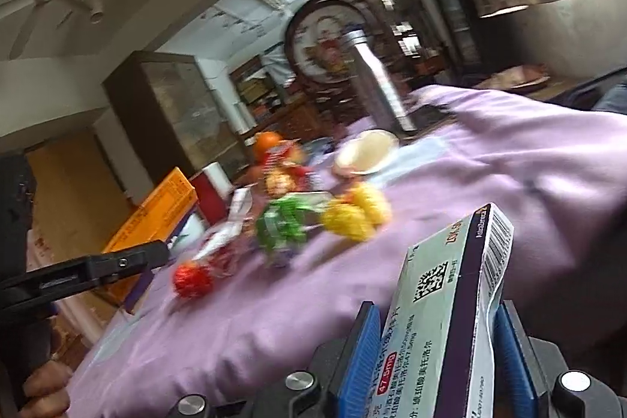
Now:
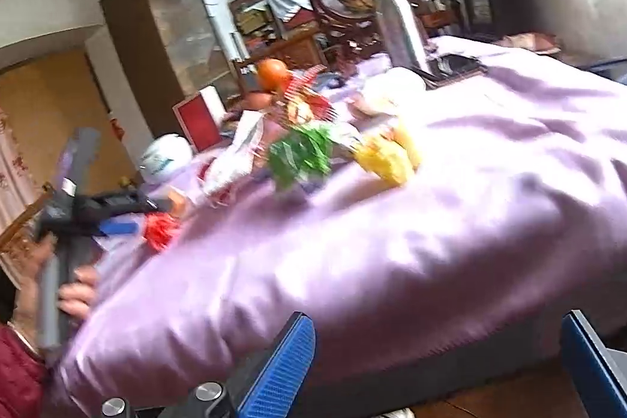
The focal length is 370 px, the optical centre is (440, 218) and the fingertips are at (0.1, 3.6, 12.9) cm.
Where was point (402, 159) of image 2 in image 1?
[359, 220]
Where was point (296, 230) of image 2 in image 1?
[279, 292]
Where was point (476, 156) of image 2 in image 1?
[425, 205]
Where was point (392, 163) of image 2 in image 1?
[350, 225]
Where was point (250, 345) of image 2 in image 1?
[239, 390]
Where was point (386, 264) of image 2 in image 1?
[337, 315]
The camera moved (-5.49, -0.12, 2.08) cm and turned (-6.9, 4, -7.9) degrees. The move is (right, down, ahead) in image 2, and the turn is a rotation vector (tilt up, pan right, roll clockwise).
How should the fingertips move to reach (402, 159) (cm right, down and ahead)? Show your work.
Match in image 1: (359, 220)
Lens distortion: small
Without the rotation = (359, 220) rotated by (6.9, -4, 7.9) degrees = (334, 162)
Shift in x = 334 - 402 = -68 px
Pixels from centre = 334 - 440 = -106 px
Depth = (focal length * move right - pixels from centre * move ahead) / shift = (370 * (-5.49) - (-106) * 2.08) / (-68) = (-2031.3 - (-220.48)) / (-68) = -1810.82 / (-68) = 26.6 cm
Right of the camera = (x - centre x) * depth / focal length = (402 - 440) * 26.6 / 370 = -2.7 cm
Down from the camera = (y - centre y) * depth / focal length = (159 - 218) * 26.6 / 370 = -4.2 cm
Offset = (right, down, depth) - fingertips = (-2.7, -4.2, 26.6) - (0.1, 3.6, 12.9) = (-2.8, -7.8, 13.7) cm
Would closing now pinch that exact spot? no
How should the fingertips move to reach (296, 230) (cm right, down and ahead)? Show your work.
Match in image 1: (279, 292)
Lens distortion: too large to triangulate
Depth ~ 25.2 cm
Right of the camera ~ -10.4 cm
Down from the camera ~ 0.9 cm
Offset = (right, down, depth) - fingertips = (-10.4, 0.9, 25.2) - (0.1, 3.6, 12.9) = (-10.5, -2.7, 12.3) cm
Would closing now pinch that exact spot? no
